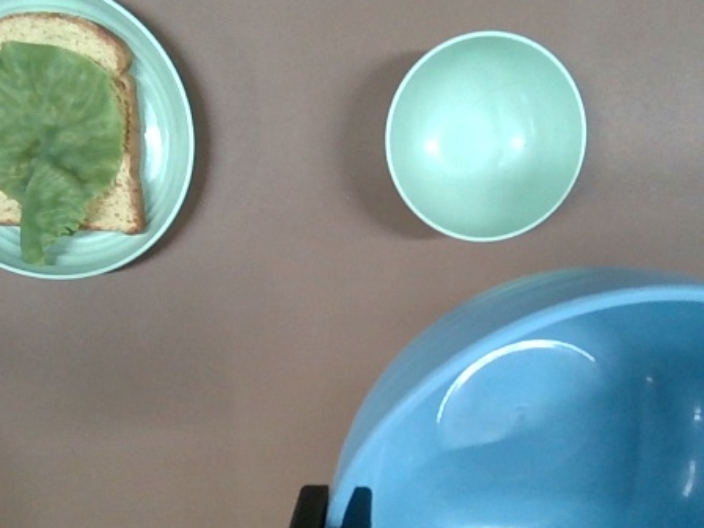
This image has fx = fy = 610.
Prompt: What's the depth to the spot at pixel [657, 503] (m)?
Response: 0.174 m

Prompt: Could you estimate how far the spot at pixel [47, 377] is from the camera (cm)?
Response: 47.9 cm

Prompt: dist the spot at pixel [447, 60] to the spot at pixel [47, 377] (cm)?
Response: 38.2 cm

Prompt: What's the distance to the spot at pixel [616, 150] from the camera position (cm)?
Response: 46.5 cm

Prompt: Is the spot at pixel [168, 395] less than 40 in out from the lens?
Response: Yes

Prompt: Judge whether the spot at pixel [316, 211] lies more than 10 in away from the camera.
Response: Yes

